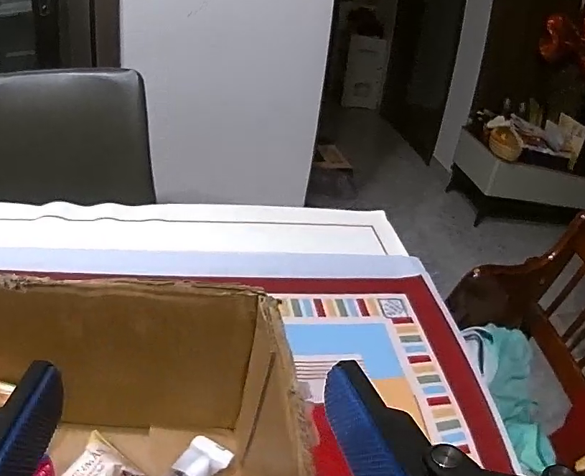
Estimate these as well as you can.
Looking at the point at 250,377 and the point at 532,92, the camera sits closer to the point at 250,377.
The actual distance between the point at 444,66 and the point at 532,92 is close to 59 cm.
The point at 275,338 sits 22 cm from the camera.
From the lens, the point at 444,66 is about 253 cm away.
The camera is separated from the point at 293,248 by 54 cm.
The distance of the point at 27,406 from the point at 275,338 is about 15 cm.
